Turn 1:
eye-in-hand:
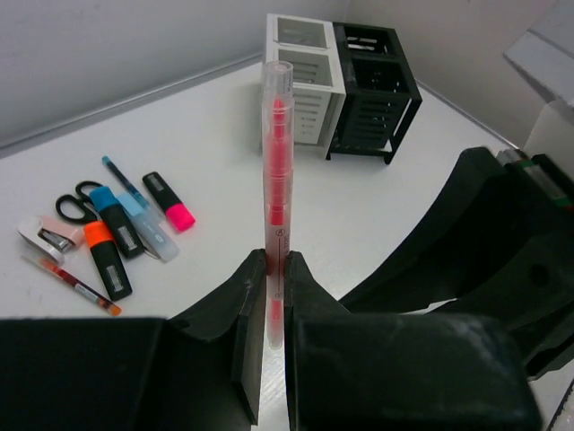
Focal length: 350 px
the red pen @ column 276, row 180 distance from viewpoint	11.8 cm.
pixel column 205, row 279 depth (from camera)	42.1 cm.
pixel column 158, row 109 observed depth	57.6 cm.
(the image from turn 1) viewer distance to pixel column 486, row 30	65.3 cm.
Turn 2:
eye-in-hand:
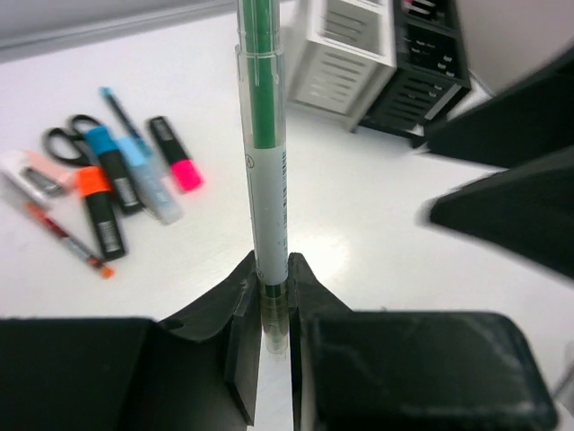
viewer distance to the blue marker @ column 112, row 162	37.9 cm.
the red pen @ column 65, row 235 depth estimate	34.9 cm.
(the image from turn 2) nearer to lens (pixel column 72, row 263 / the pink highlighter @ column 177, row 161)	Pixel column 72, row 263.
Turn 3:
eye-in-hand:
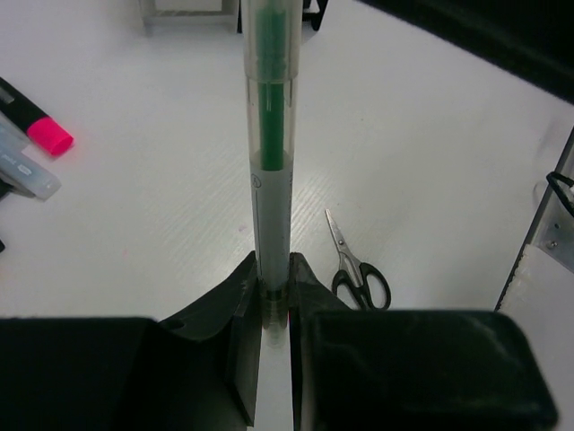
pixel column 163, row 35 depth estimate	41.1 cm.
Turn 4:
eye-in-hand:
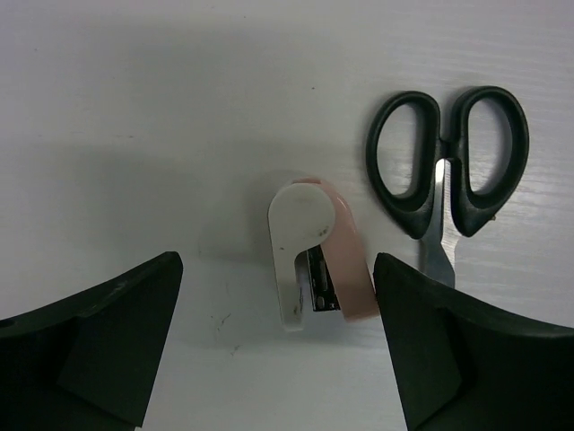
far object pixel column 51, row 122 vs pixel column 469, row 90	Pixel column 51, row 122.
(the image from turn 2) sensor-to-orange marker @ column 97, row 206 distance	36.2 cm.
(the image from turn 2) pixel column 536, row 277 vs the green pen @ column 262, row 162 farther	Pixel column 536, row 277.
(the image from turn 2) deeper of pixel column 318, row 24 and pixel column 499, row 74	Pixel column 499, row 74.
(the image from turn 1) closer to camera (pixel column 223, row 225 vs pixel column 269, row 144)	Pixel column 269, row 144.
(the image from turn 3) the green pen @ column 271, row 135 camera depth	7.9 cm.
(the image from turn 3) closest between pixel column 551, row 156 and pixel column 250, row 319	Pixel column 250, row 319.
